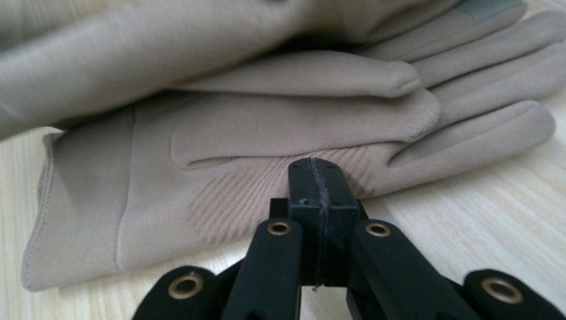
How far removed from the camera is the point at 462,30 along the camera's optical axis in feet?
0.342

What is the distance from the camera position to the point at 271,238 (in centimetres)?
6.4

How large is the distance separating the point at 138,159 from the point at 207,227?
0.046 m

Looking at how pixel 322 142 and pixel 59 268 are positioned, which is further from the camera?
pixel 59 268

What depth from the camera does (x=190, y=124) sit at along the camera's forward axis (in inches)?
4.58

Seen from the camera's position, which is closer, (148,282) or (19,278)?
(148,282)

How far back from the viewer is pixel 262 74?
9.2cm

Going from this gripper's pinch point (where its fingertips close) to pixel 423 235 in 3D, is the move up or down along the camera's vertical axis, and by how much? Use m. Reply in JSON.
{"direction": "down", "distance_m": 0.020}

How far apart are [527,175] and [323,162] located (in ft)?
0.246

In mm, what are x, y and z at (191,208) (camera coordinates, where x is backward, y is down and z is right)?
(-99, 17, -31)

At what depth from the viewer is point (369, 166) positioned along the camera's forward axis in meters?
0.094

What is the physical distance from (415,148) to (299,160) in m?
0.038

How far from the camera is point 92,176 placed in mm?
119

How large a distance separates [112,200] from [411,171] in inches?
4.23

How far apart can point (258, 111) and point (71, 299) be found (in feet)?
0.367

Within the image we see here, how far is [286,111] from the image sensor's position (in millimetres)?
105

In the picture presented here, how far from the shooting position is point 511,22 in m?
0.104

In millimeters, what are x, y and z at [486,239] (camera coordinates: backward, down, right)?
(-97, 27, 69)

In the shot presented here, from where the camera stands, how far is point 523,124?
86 millimetres

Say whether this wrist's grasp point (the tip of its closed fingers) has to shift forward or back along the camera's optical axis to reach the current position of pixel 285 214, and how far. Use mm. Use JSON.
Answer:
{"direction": "back", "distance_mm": 30}

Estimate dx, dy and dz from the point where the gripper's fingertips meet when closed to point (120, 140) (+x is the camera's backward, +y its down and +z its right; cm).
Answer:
(-1.4, -1.5, -8.0)

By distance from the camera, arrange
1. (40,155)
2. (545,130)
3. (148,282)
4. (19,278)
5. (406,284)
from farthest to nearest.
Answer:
(40,155) → (19,278) → (148,282) → (545,130) → (406,284)

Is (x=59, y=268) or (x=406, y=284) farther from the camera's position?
(x=59, y=268)

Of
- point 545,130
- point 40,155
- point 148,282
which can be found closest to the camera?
point 545,130

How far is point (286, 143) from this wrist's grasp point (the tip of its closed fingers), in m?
0.018

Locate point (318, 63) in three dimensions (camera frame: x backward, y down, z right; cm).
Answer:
(-8.9, -3.0, 1.1)

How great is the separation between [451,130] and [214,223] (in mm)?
84
